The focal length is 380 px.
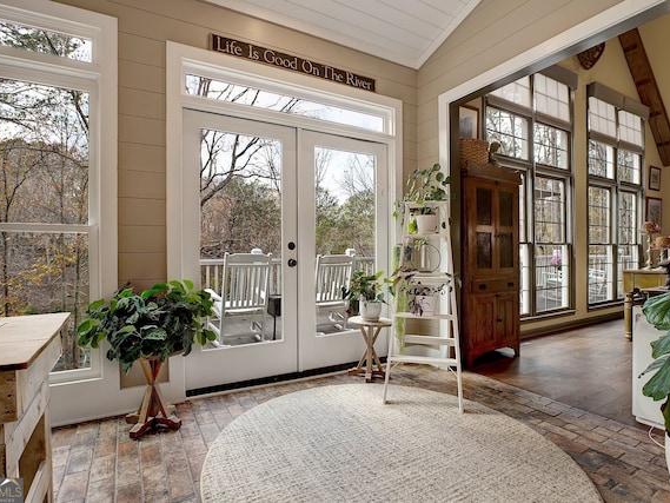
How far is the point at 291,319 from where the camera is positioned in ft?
10.8

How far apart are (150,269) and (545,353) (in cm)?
400

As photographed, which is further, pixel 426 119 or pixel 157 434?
pixel 426 119

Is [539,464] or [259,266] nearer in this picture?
[539,464]

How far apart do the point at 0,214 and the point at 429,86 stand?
361 cm

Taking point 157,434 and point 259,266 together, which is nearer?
point 157,434

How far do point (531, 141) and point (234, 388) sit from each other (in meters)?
4.64

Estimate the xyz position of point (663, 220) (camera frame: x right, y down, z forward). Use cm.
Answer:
(598, -56, 713)

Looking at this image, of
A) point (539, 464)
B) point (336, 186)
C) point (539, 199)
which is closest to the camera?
point (539, 464)

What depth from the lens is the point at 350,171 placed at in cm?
362

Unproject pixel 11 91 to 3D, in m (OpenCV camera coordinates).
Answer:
(-2.01, -0.99, 2.31)

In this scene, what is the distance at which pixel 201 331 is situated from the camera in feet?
8.32

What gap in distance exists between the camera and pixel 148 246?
104 inches

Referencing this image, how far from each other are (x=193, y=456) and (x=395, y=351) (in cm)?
208

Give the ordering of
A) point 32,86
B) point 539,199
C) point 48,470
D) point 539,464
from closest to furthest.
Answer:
point 48,470 < point 539,464 < point 32,86 < point 539,199

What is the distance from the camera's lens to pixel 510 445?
2.16 meters

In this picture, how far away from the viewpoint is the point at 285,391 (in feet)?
9.80

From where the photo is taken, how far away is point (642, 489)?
182 cm

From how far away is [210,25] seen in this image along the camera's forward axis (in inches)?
112

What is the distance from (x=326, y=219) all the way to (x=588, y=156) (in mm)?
4604

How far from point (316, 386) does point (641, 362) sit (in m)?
2.26

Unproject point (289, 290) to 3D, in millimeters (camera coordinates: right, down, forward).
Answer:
(-396, 333, 3268)

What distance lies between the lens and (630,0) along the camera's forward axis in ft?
7.41
